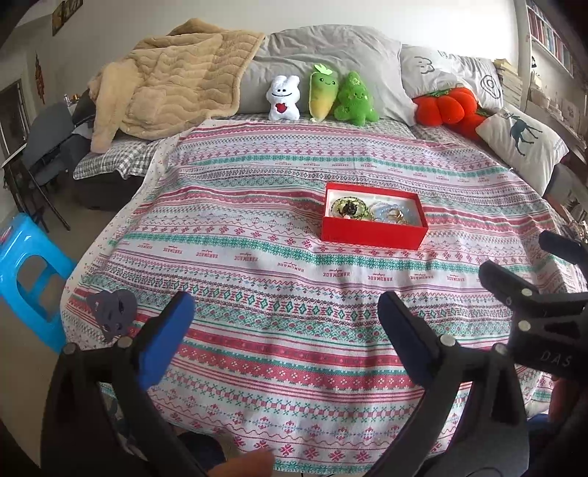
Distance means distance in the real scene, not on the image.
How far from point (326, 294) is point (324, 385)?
12.7 cm

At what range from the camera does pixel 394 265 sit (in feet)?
1.08

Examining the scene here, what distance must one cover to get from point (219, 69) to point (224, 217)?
757mm

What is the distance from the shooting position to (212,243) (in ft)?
1.20

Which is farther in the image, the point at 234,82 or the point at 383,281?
the point at 234,82

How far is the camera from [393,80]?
2.331 feet

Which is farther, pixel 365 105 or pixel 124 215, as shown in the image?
pixel 365 105

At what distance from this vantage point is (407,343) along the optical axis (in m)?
0.08

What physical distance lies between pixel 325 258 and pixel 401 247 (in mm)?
137

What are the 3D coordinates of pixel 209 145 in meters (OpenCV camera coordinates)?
(-0.225, -0.258, 0.622)

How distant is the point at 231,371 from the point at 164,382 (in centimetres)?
9.5

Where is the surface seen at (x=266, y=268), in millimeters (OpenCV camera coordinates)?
(-26, 55, 331)

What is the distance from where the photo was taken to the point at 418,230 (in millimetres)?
317

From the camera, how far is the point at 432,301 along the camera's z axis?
270 millimetres

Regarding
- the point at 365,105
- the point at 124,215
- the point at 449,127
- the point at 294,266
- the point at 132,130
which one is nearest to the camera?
the point at 294,266

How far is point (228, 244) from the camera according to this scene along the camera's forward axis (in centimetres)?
35.8

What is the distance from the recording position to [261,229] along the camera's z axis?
1.251 ft

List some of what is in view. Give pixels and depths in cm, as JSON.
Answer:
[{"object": "striped patterned bedspread", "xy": [256, 257], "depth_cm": 34.0}]
